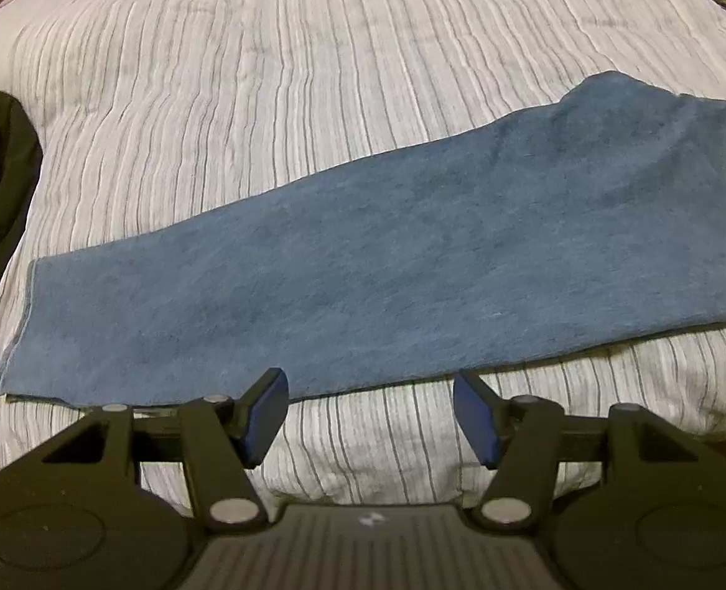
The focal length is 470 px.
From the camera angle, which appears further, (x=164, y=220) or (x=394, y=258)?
(x=164, y=220)

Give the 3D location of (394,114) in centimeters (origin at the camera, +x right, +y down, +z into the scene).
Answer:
(2.9, -16.8, 41.1)

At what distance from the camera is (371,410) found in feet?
0.95

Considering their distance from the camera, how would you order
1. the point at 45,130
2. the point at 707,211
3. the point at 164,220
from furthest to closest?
1. the point at 45,130
2. the point at 164,220
3. the point at 707,211

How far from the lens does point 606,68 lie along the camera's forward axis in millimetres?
403

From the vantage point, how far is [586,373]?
0.28 m

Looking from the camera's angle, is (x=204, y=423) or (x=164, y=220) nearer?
(x=204, y=423)

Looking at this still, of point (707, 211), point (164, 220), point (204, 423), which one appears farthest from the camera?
point (164, 220)

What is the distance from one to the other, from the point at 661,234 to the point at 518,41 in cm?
27.6

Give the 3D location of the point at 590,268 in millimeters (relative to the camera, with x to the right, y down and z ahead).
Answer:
(161, -17, 303)

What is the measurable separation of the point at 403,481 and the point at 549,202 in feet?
0.76

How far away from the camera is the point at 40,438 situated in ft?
1.08

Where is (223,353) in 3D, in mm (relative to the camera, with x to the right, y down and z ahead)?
(-104, 44, 334)

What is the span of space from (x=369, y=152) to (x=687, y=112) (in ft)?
0.97

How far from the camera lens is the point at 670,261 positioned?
0.961ft

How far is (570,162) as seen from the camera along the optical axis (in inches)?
13.71

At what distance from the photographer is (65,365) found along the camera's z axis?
353 millimetres

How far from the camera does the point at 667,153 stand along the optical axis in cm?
31.9

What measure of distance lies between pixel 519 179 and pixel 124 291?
1.148 feet

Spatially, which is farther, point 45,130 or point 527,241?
point 45,130

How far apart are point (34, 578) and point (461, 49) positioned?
524mm

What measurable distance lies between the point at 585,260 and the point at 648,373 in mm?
94

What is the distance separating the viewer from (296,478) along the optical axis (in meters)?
0.29
